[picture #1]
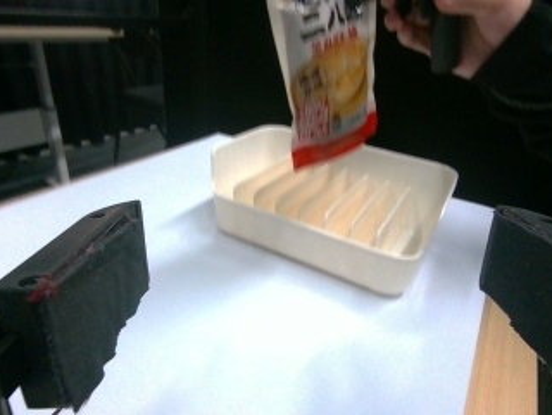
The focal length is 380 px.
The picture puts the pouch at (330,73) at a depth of 25 cm.
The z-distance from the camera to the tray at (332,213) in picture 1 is 35 cm.
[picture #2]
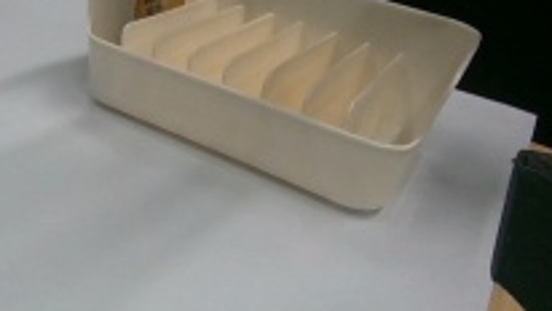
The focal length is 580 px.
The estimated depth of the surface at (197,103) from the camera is 35 cm.
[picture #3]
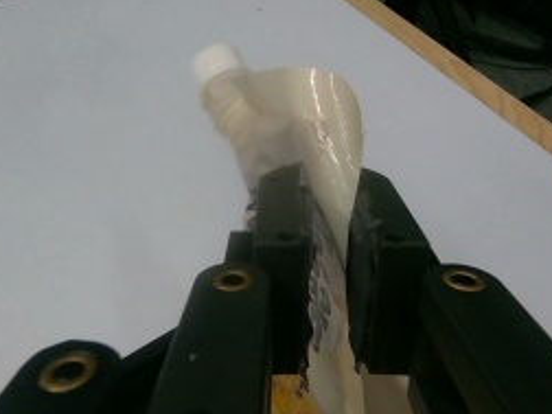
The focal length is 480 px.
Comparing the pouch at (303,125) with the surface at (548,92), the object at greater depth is the surface at (548,92).
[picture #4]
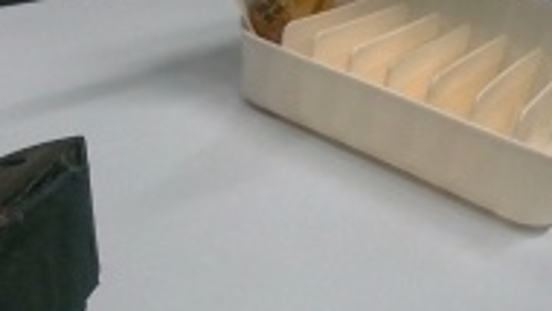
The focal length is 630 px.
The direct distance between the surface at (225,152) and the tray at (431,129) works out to 12 cm.
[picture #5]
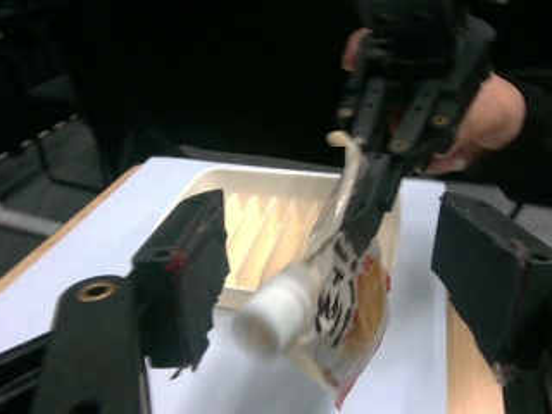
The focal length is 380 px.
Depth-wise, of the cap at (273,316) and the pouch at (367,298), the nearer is the cap.
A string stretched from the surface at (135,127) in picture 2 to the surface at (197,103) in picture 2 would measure 5 cm.
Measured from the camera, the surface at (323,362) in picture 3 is 10 cm away.
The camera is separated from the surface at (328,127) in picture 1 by 27 cm.
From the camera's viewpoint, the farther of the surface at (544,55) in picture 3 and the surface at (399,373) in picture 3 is the surface at (544,55) in picture 3.
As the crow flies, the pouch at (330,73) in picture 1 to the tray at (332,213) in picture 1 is 14 cm.
